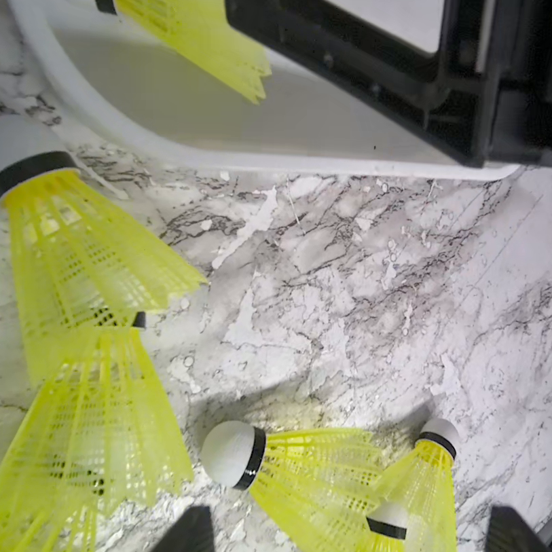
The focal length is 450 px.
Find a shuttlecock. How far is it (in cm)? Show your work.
Location: (308, 475)
Edge pixels: (266, 512), (335, 429)
Size in pixels = sqrt((335 - 266)^2 + (512 - 429)^2) = 108 px
True size: about 5.0 cm
Depth = focal length * true size / size in pixels = 450 * 5.0 / 108 = 20.8 cm
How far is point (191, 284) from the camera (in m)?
0.160
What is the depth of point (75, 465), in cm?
15.2
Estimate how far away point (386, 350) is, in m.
0.285
